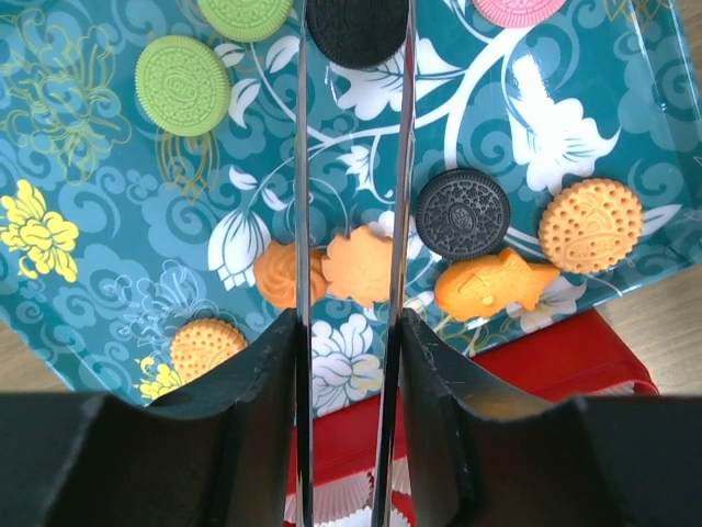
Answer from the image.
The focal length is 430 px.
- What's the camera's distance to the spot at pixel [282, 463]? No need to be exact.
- 0.10 m
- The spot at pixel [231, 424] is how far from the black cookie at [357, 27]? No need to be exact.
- 0.17 m
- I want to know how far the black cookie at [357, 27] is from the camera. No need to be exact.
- 0.18 m
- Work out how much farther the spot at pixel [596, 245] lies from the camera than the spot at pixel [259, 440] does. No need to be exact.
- 0.13 m
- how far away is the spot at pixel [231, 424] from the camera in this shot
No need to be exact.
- 0.06 m
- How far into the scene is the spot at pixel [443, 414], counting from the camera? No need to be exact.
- 0.07 m
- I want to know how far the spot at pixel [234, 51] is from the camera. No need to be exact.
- 0.20 m
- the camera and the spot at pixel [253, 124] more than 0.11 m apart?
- Yep
